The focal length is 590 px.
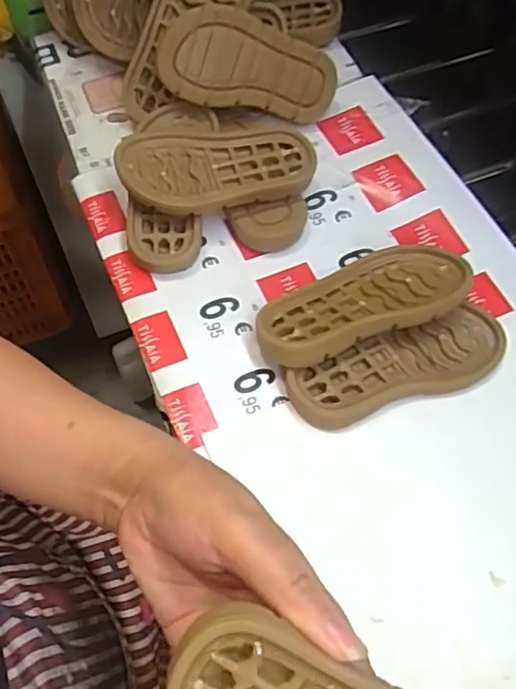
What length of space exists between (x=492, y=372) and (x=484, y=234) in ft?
0.339

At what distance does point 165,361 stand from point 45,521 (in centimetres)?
16.9

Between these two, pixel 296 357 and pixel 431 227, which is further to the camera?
pixel 431 227

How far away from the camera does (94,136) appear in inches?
18.50

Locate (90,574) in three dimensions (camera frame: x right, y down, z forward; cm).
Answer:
(-12.2, 16.5, 41.8)

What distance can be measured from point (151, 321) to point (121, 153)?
12.1 centimetres

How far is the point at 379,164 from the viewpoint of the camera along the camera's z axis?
0.467 m

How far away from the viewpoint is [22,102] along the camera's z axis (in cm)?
60.5

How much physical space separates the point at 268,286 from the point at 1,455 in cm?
21.6

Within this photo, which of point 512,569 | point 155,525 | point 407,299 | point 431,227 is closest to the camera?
point 155,525

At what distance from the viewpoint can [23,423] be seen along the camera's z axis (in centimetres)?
28.9

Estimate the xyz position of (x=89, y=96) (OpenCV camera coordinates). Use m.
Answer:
(-0.147, -0.216, 0.493)

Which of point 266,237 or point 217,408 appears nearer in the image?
point 217,408

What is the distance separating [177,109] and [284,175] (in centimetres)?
10.4

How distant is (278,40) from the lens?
1.448 feet

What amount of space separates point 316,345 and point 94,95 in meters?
0.310

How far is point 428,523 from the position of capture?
1.160ft

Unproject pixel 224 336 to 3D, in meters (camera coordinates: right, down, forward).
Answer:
(-0.024, -0.006, 0.397)

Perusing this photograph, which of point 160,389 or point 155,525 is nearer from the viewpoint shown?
point 155,525

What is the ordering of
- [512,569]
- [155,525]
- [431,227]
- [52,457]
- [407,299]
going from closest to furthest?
[155,525] → [52,457] → [512,569] → [407,299] → [431,227]

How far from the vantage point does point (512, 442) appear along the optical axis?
0.375 metres

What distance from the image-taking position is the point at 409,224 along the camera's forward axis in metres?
0.448

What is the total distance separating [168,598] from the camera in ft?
0.861
